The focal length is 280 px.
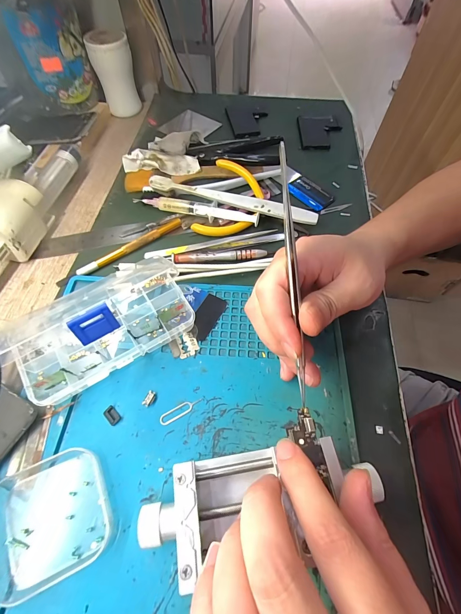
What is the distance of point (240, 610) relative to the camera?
0.304ft

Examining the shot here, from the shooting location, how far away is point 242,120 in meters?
0.393

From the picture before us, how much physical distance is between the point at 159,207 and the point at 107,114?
229 mm

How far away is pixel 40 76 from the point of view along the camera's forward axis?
0.332 m

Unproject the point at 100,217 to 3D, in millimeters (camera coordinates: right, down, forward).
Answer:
(-146, -101, 310)

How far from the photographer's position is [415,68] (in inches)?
30.06

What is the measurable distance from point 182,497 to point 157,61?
0.539 meters

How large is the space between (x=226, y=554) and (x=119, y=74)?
0.504 meters

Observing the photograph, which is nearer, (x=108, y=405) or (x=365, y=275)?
(x=365, y=275)

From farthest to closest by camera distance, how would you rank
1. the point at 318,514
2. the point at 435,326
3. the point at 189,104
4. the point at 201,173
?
the point at 435,326
the point at 189,104
the point at 201,173
the point at 318,514

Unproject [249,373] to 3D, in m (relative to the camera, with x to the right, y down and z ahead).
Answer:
(0.015, 0.053, 0.219)

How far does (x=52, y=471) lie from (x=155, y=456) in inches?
2.64

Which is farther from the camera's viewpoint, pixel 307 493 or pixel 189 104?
pixel 189 104

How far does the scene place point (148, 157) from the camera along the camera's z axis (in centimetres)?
33.6

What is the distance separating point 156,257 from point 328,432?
0.712 feet

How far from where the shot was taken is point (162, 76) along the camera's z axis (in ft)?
1.399

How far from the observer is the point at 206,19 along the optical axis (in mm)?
808

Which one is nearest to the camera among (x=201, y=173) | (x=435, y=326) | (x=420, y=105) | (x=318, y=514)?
(x=318, y=514)

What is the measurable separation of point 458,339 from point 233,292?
117.0 cm

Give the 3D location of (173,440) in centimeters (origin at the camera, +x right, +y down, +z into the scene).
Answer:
(-4.0, 9.5, 19.6)

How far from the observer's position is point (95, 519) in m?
0.173

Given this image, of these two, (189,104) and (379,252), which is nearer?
(379,252)

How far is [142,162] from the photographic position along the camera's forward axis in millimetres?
330
